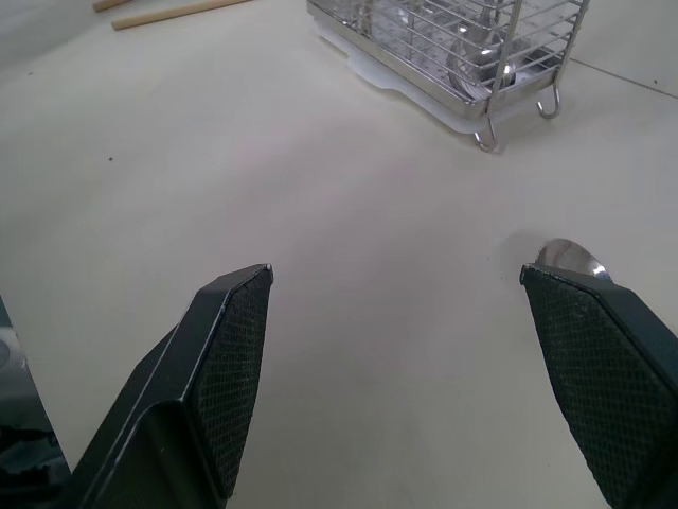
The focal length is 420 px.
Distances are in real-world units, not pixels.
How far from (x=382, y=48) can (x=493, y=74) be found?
0.262ft

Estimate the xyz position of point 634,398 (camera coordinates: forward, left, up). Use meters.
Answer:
(0.062, -0.045, -0.021)

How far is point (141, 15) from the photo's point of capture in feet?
1.278

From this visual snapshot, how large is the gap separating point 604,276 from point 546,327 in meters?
0.125

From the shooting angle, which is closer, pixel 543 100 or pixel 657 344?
pixel 657 344

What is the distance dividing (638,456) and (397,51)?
29.1 centimetres

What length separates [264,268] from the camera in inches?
3.91

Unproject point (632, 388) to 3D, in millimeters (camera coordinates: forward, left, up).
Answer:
(62, -45, -20)

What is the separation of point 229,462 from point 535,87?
0.900 feet

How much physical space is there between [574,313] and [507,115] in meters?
0.229

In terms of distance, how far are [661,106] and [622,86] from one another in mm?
29

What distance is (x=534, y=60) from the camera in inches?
10.09

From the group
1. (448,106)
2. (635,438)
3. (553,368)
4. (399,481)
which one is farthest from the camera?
(448,106)

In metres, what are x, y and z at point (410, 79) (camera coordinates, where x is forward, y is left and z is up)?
(0.278, -0.051, 0.118)

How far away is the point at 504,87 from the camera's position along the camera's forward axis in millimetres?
255

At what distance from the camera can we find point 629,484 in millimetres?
63

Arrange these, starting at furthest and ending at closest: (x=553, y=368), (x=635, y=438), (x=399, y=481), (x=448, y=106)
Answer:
(x=448, y=106) → (x=399, y=481) → (x=553, y=368) → (x=635, y=438)

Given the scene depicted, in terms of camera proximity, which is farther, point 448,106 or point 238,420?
point 448,106

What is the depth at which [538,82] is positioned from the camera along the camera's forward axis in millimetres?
255

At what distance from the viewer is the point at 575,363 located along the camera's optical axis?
3.08 inches

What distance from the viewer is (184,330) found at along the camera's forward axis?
0.067 metres

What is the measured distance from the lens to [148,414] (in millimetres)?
55

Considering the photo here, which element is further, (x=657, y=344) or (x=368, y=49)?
(x=368, y=49)
